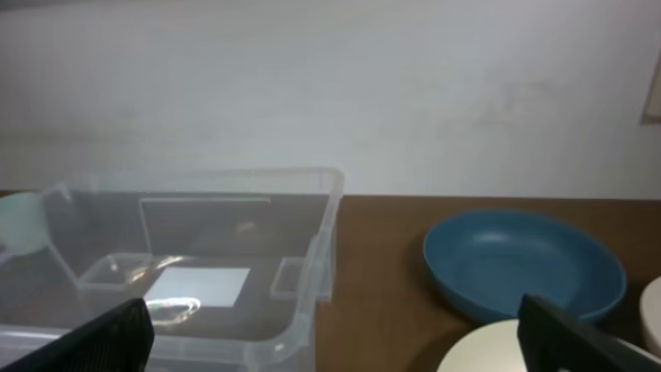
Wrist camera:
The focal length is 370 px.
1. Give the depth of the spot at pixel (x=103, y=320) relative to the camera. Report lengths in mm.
around 79 millimetres
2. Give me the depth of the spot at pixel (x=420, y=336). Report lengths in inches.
around 15.0 inches
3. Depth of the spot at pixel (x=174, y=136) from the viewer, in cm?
around 71.1 centimetres
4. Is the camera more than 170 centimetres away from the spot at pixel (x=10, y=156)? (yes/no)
no
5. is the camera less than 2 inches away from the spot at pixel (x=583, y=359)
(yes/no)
no
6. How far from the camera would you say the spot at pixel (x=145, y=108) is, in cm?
around 69.6 centimetres
